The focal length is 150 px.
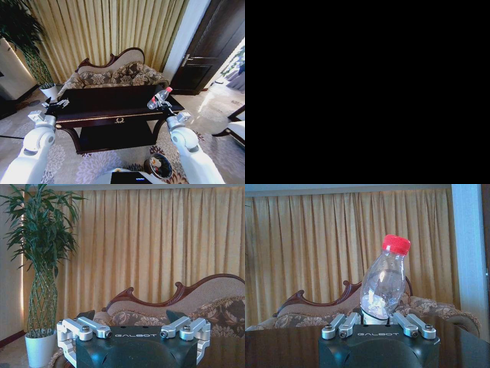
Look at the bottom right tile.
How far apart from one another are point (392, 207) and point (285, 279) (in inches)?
80.60

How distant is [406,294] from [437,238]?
4.754ft

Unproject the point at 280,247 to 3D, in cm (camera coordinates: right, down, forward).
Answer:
(-132.2, -45.7, 231.4)

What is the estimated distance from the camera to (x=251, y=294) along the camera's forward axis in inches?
89.87

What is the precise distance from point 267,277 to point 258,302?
0.40 meters

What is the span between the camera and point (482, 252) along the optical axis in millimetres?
1604

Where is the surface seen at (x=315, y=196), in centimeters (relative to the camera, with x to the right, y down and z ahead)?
(-78.9, -125.9, 234.0)

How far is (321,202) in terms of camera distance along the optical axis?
2343 mm

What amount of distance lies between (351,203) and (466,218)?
1596mm

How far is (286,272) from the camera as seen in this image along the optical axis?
7.619ft

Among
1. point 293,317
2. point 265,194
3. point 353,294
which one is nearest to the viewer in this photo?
point 293,317

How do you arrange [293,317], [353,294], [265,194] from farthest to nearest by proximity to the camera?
[265,194] > [353,294] > [293,317]

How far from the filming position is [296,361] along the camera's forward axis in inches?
15.28

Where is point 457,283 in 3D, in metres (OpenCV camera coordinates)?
(1.510, 0.115, 2.445)

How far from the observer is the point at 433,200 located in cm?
246.8

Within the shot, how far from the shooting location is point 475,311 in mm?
1770

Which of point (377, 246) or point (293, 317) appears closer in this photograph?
point (293, 317)

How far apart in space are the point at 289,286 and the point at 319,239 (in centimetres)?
85.9

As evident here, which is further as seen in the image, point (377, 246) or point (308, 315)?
point (377, 246)

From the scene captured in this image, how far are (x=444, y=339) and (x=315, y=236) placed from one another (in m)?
2.29

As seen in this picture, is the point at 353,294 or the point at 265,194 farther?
the point at 265,194

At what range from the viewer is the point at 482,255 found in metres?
1.61

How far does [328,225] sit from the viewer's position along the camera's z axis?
2351mm
